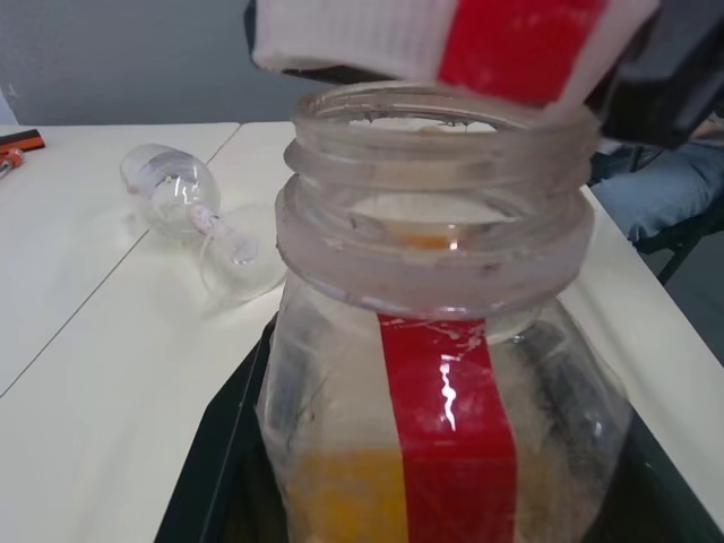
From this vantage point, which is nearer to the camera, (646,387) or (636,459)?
(636,459)

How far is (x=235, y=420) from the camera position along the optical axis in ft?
0.211

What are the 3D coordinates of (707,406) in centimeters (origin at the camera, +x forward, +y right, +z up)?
(23.4, 18.2, -7.0)

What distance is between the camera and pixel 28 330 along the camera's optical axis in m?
0.289

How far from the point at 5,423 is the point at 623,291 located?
1.255 feet

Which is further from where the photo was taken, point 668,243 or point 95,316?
point 668,243

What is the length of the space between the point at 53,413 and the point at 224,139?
15.08 inches

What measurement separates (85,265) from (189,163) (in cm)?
11.2

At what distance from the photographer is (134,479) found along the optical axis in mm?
207

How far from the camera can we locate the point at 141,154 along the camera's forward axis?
13.60 inches

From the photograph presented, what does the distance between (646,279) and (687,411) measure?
112mm

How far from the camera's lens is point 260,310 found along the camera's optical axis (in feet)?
0.970

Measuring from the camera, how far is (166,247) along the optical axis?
353 millimetres

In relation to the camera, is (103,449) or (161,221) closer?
(103,449)

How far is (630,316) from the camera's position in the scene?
287 millimetres

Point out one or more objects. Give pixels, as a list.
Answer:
- fragile wine glass [197, 218]

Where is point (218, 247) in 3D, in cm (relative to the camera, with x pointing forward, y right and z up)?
(29.4, -9.5, 1.8)

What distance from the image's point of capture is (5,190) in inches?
17.90
